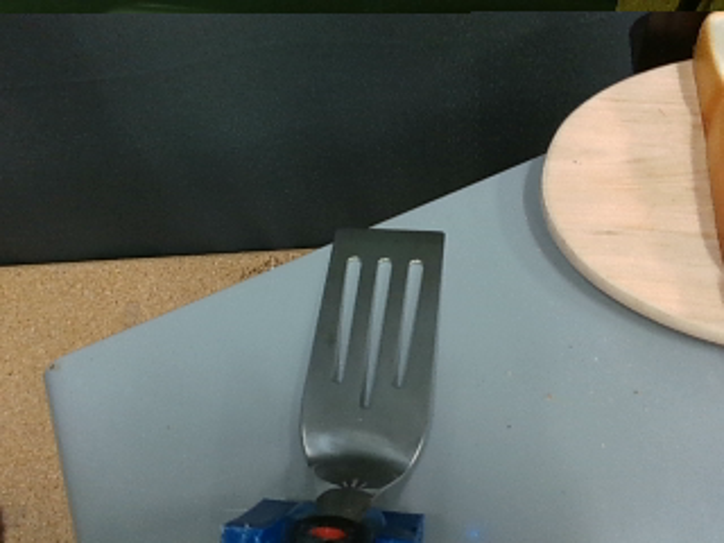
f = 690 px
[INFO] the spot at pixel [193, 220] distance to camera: 528 mm.
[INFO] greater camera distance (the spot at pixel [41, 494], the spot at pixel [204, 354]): The spot at pixel [41, 494].
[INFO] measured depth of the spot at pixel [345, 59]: 398 mm.
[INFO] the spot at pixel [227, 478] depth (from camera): 225 mm.
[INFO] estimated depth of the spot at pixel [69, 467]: 237 mm.
